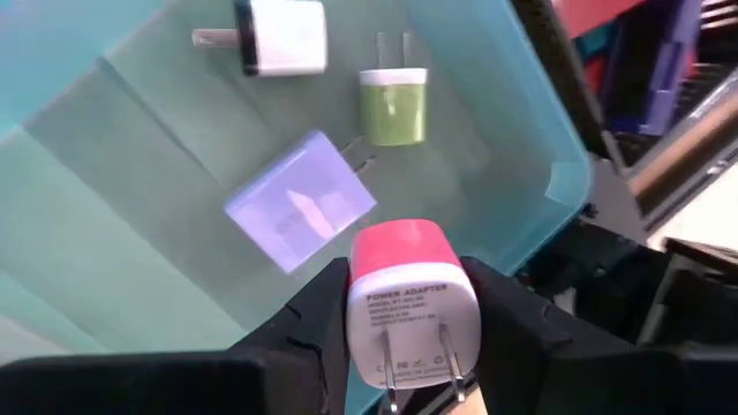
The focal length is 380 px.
quick one: does the translucent teal plastic tray at (142, 128) move right or left to get to the pink-and-white plug adapter?
A) right
B) left
A

Toward the translucent teal plastic tray at (142, 128): does the pink-and-white plug adapter go closer to the camera or farther from the camera?
A) farther
B) closer
A

Would a finger opening of 0.012 m be wide enough for the pink-and-white plug adapter?
A) Yes
B) No
B

In the image, should the pink-and-white plug adapter move up or down to reach the translucent teal plastic tray at (142, 128)?
A) down
B) up
B

